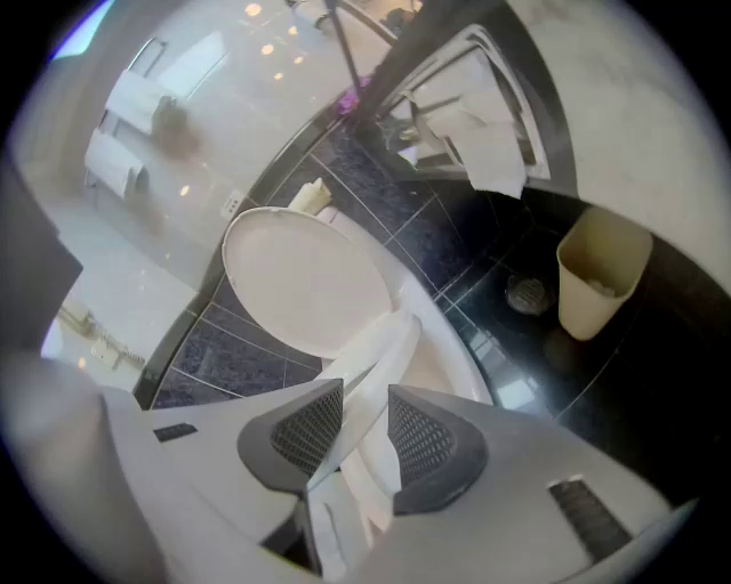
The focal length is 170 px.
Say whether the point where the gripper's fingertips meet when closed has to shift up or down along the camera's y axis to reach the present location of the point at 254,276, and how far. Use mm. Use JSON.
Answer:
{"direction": "up", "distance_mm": 112}

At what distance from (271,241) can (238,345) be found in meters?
0.482

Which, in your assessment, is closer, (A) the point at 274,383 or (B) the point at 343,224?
(B) the point at 343,224

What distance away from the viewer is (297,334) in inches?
18.73

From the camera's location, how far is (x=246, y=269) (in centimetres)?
38.4

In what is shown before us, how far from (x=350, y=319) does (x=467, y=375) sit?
309 mm

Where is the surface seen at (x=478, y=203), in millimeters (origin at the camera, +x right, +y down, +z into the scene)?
(483, -417, 614)

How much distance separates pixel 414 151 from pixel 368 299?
1.097ft

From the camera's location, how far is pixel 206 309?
0.549m

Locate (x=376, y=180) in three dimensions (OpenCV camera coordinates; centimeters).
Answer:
(3.3, -39.4, 50.4)

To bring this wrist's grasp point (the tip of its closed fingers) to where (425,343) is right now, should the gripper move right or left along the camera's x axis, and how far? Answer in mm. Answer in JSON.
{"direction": "right", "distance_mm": 130}

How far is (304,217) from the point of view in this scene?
1.105 feet

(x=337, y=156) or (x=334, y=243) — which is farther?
(x=337, y=156)

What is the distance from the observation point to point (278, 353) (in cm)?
72.0

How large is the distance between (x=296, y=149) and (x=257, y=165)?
0.127 m

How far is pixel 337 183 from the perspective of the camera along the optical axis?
48.4cm

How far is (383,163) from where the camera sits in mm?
447

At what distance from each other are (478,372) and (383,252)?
38.6 cm

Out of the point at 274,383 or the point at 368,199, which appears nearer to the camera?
the point at 368,199

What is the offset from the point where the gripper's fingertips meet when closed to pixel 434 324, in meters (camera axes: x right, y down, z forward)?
(0.158, 0.002, 0.258)

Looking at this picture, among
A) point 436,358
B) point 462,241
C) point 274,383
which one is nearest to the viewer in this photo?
point 436,358

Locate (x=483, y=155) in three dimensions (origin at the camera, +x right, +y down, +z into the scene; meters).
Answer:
(0.152, -0.187, 0.159)

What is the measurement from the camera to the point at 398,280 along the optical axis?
49.5cm

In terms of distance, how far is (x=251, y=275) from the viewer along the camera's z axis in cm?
39.2

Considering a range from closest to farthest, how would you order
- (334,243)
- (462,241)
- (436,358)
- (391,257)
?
1. (436,358)
2. (334,243)
3. (391,257)
4. (462,241)

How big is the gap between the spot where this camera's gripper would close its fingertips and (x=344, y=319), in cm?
36.0

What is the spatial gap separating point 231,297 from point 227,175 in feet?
1.517
